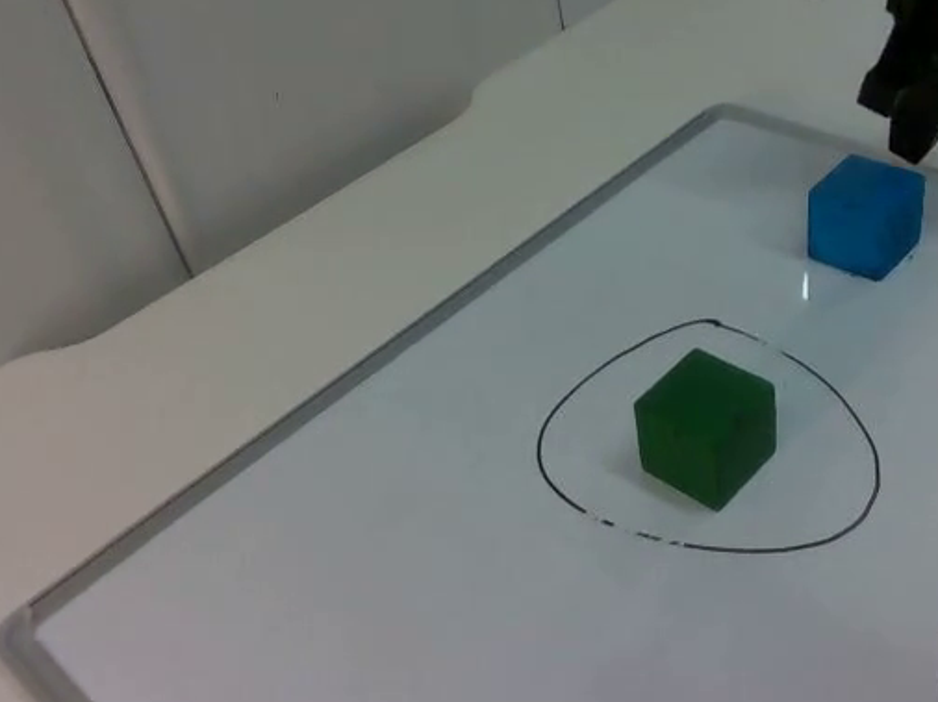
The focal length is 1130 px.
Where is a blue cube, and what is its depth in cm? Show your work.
Location: (868, 217)
Endpoints: (848, 273), (878, 162)
Size in the image = sqrt((878 - 848)^2 + (273 - 162)^2) = 115 px
Physical size: about 6.7 cm
Depth = focal length * physical size / size in the image = 1130 * 6.7 / 115 = 65.8 cm
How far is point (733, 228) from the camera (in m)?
0.728
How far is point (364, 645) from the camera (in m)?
0.517
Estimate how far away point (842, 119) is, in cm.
81.9
